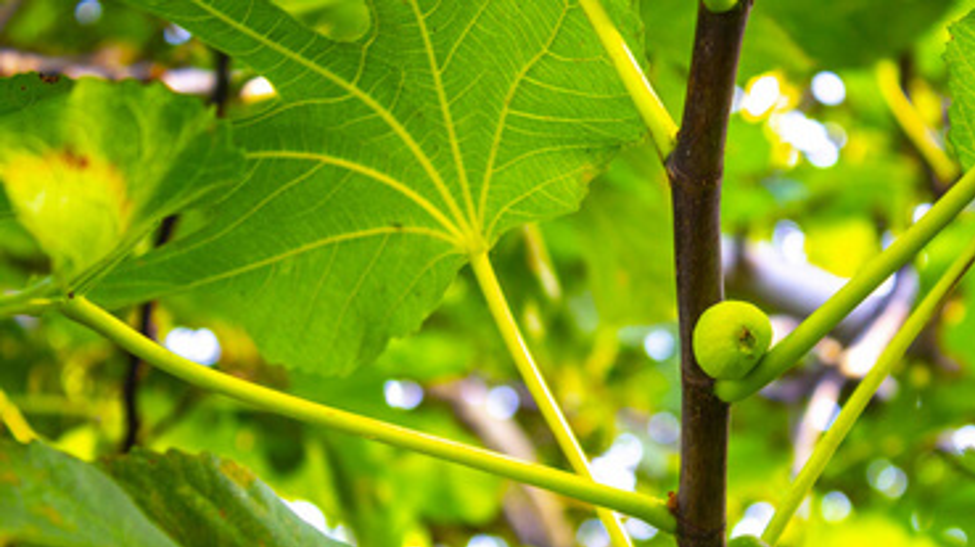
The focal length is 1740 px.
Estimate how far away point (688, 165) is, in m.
0.32
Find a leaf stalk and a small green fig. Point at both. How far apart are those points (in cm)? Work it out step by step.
Leaf stalk: at (368, 424), depth ≈ 33.4 cm
Small green fig: at (730, 339), depth ≈ 31.4 cm
Offset in the image plane ≈ 7.0 cm
Depth offset = 33.4 - 31.4 = 2.0 cm
Total distance = √(offset in the image plane² + depth offset²) = √(7.0² + 2.0²) = 7.3 cm
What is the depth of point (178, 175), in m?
0.31
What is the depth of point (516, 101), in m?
0.39
